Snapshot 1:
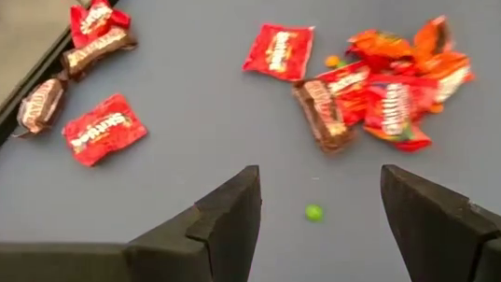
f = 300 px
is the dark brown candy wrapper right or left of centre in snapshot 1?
left

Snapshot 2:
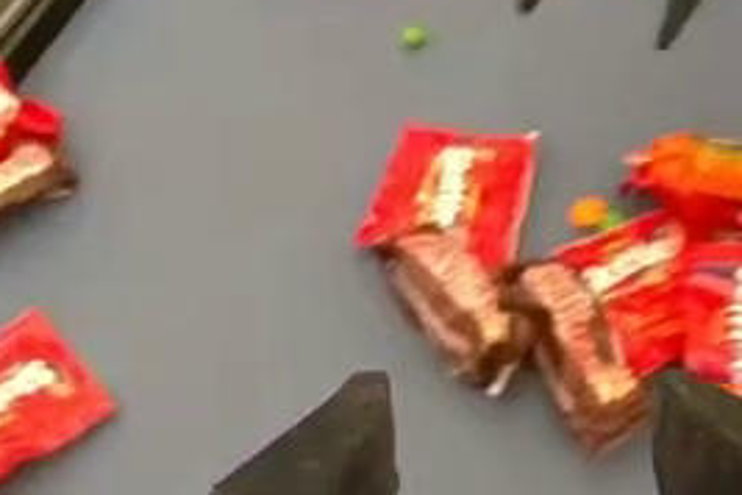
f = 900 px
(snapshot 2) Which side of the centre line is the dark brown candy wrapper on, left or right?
right

